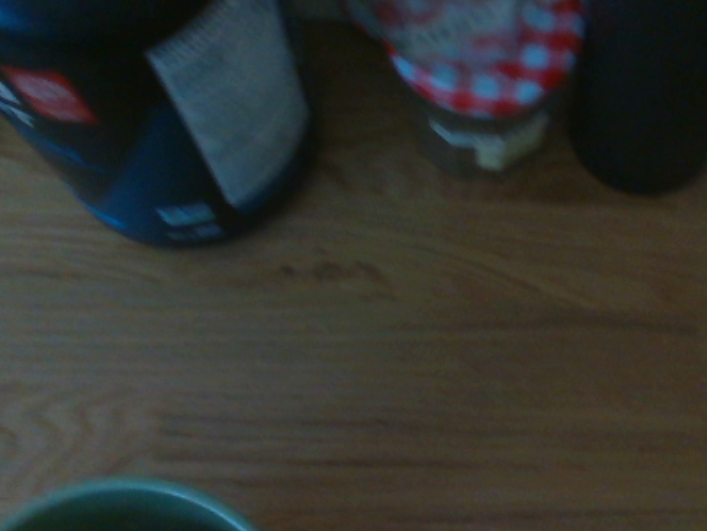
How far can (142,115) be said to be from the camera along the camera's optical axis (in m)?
0.378

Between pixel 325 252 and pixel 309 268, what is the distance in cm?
1.1

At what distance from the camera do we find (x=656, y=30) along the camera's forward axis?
0.380m

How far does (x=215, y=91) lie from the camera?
376 millimetres

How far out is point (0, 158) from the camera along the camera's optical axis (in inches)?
21.55

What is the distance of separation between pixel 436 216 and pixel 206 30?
20.7 cm

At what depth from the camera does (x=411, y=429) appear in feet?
1.636

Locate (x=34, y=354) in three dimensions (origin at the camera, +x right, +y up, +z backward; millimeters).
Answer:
(-151, -42, -517)

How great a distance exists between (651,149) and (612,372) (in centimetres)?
10.6

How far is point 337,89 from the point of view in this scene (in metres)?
0.550

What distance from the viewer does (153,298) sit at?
1.716 feet

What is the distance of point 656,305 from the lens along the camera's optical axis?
20.03 inches

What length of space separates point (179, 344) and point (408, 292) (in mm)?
112

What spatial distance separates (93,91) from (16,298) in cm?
20.3

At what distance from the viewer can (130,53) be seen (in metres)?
0.337

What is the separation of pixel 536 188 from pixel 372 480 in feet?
0.535

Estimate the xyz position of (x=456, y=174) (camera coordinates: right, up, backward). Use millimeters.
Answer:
(51, 45, -529)

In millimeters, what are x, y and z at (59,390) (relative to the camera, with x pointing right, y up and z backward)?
(-138, -59, -512)
